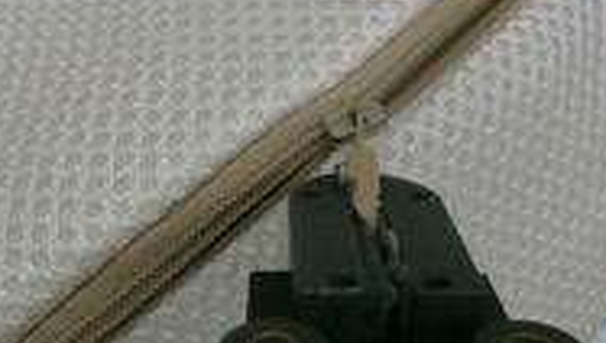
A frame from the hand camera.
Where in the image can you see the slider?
(354, 118)
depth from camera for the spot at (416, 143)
4.9in
